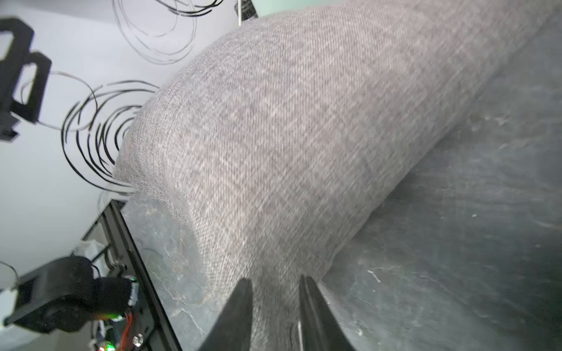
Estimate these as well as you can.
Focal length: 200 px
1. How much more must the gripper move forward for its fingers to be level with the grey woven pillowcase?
5.9 cm
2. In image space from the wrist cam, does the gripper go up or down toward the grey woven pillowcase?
up
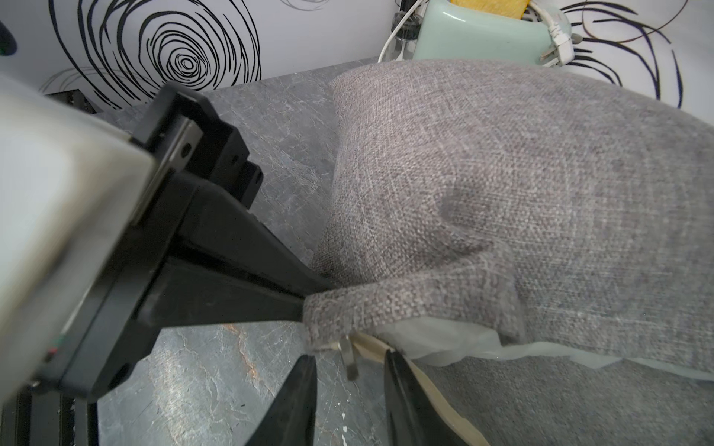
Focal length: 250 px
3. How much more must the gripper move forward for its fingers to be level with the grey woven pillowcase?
3.6 cm
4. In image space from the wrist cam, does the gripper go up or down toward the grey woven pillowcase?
up
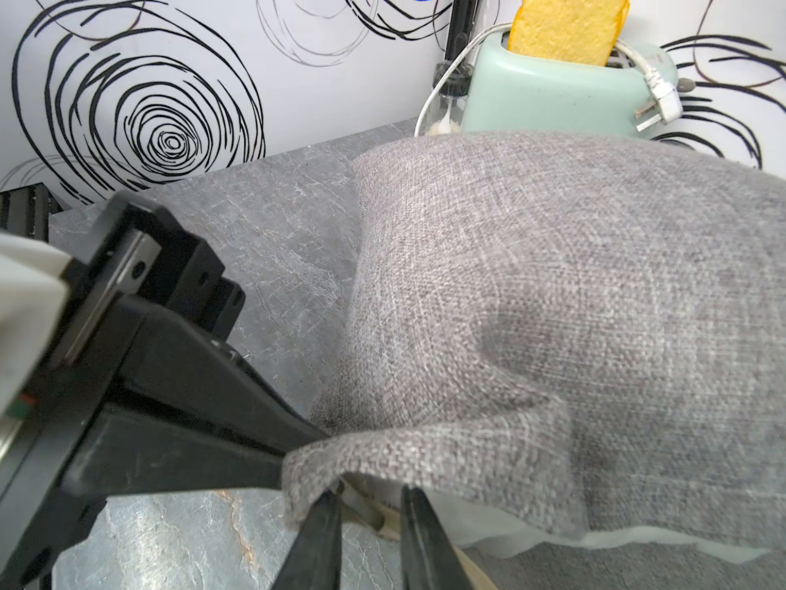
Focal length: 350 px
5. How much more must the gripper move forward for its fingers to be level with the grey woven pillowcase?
3.1 cm
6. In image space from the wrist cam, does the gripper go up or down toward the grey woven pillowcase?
up
